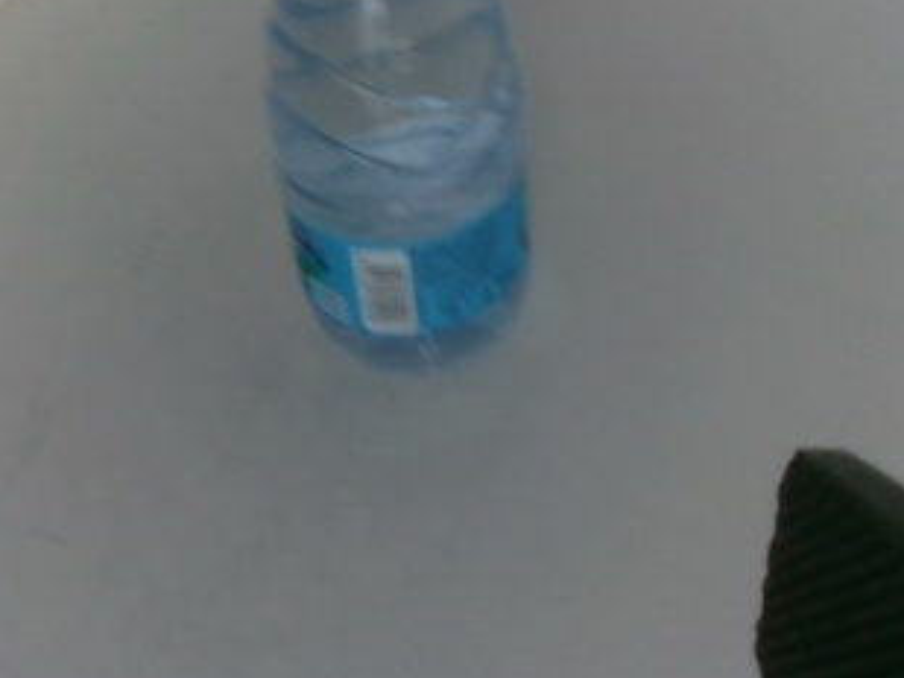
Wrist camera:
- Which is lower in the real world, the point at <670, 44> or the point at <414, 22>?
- The point at <670, 44>.
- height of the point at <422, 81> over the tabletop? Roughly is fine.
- 11 centimetres.
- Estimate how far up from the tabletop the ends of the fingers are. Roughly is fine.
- 19 centimetres.
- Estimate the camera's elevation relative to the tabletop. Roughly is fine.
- 29 centimetres.
